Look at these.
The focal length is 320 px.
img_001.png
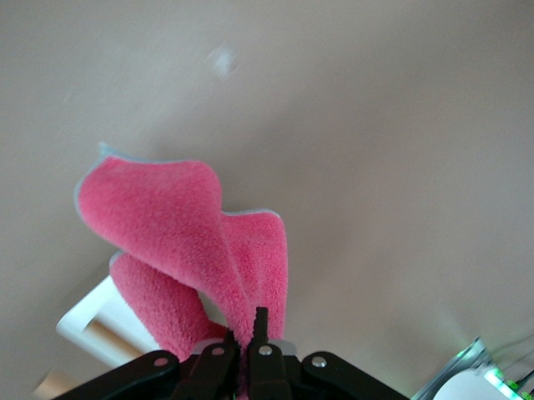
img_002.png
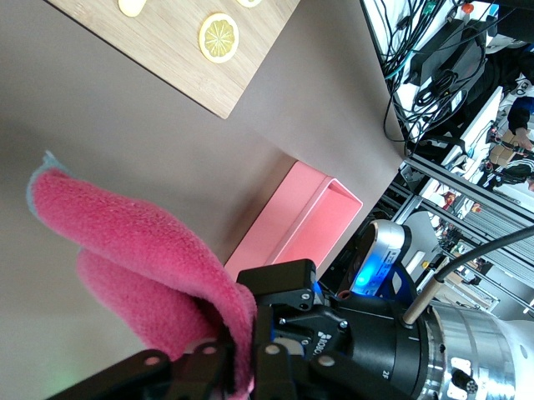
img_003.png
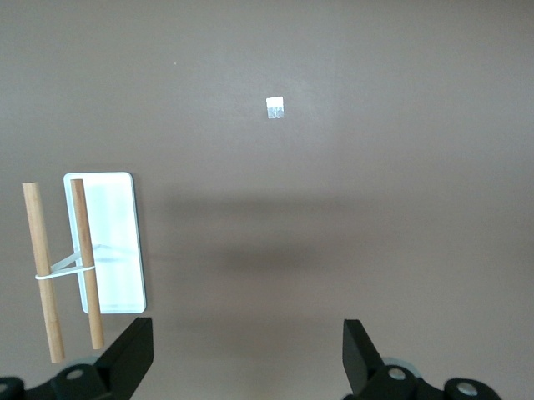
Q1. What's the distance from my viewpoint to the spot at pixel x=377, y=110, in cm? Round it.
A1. 49cm

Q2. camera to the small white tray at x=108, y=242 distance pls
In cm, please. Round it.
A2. 53cm

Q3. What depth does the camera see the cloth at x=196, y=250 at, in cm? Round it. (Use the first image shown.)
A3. 15cm

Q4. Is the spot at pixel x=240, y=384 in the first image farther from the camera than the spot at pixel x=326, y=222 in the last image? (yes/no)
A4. no

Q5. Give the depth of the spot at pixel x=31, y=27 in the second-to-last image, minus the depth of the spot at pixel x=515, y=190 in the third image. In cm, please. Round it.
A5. -21cm

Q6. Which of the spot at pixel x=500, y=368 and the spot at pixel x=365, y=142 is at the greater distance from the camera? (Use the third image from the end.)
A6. the spot at pixel x=500, y=368

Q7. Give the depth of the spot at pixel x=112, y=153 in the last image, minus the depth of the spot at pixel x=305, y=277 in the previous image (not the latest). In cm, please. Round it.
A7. 28cm

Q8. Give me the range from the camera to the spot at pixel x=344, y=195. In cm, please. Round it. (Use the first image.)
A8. 44cm

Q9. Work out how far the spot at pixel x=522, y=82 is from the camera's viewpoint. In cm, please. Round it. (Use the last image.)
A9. 48cm

